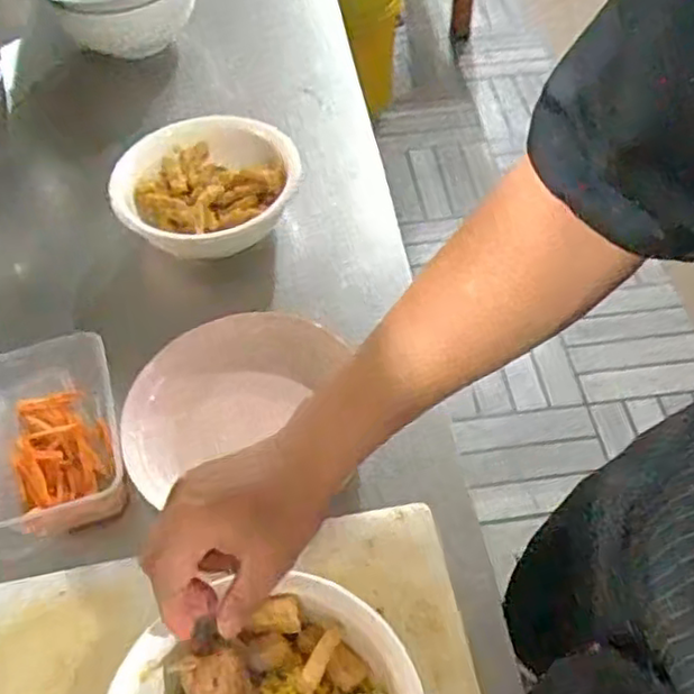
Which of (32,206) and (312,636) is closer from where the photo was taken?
(312,636)

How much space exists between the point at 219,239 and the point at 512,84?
1918mm

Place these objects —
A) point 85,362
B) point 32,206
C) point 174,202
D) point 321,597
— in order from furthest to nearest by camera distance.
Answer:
point 32,206 → point 174,202 → point 85,362 → point 321,597

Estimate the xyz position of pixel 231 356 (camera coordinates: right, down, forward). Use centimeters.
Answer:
(-11.2, 0.9, 71.9)

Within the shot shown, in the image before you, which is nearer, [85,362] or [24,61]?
[85,362]

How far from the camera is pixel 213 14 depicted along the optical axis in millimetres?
1224

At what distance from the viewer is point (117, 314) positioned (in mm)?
898

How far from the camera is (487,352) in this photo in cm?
43.8

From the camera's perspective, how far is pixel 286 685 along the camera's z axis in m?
0.492

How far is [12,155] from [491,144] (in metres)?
1.684

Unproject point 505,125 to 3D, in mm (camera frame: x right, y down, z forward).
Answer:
(491, -686, 2290)

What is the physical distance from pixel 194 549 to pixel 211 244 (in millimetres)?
407

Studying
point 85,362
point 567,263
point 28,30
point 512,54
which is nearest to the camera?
point 567,263

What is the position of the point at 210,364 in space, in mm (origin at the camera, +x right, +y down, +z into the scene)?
(-131, 17, 710)

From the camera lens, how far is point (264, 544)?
0.441 m

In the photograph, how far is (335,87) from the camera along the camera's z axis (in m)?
1.050

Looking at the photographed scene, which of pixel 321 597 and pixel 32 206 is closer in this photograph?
pixel 321 597

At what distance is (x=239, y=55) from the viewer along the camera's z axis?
1.189 meters

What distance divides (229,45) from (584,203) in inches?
36.96

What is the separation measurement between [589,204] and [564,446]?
0.346 meters

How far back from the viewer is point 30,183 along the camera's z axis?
3.141 ft

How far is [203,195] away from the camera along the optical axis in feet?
2.707

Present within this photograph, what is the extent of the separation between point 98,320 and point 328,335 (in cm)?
31.3
